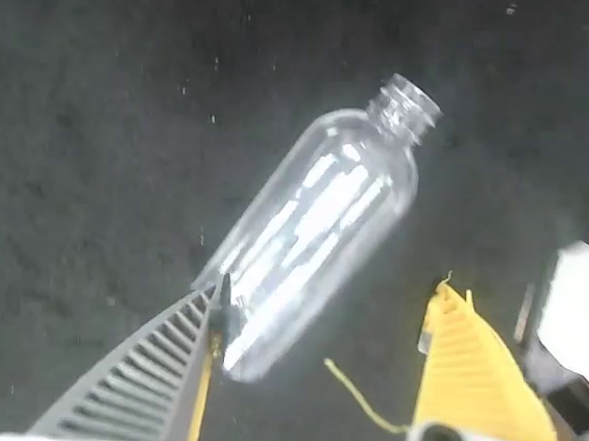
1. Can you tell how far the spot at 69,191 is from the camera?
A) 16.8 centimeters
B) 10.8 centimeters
A)
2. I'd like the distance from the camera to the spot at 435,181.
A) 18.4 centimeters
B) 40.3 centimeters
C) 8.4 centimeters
A)
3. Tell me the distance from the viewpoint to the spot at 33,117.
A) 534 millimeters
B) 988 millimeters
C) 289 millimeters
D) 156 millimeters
D)
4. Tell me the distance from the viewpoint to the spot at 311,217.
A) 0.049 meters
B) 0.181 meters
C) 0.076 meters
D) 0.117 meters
B)
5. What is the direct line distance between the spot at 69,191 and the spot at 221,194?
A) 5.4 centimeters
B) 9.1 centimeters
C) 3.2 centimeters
A)
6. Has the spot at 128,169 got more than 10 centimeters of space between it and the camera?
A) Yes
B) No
A)
